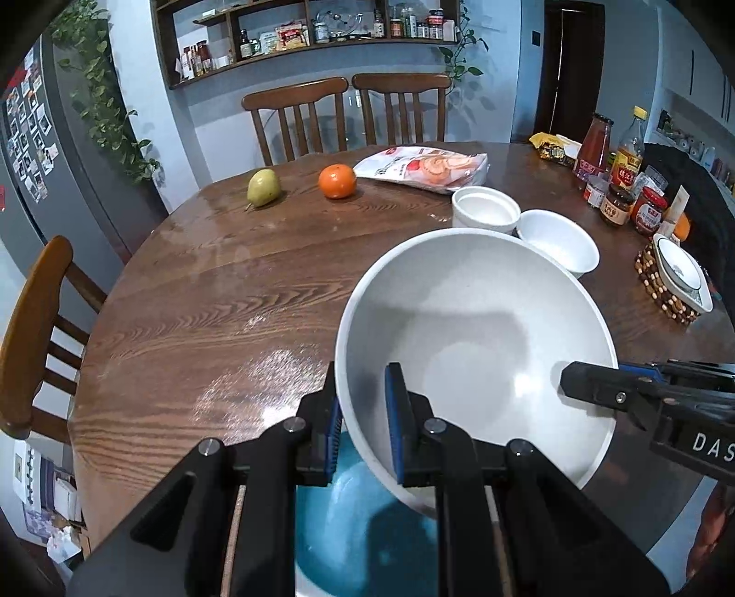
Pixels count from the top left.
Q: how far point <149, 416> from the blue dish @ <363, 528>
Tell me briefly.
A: distance from point <149, 416> to the blue dish @ <363, 528> is roughly 24.1 cm
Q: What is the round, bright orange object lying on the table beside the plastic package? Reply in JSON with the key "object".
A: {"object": "orange fruit"}
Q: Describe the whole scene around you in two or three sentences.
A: You are at a brown wooden dining table with wooden chairs around it, and a large white bowl is held in front of you. On the table are fruit, a plastic package, small white bowls, and a group of jars and bottles near a basket. Behind it are pale walls with a wooden shelf of jars and packets, some trailing green plants and a dark doorway.
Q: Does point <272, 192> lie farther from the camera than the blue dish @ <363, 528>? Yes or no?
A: Yes.
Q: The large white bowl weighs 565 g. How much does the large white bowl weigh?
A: The large white bowl weighs 565 g.
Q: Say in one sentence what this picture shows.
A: Black gripper jaws hold a large white bowl over a wooden dining table that has fruit, smaller bowls, jars and bottles on it.
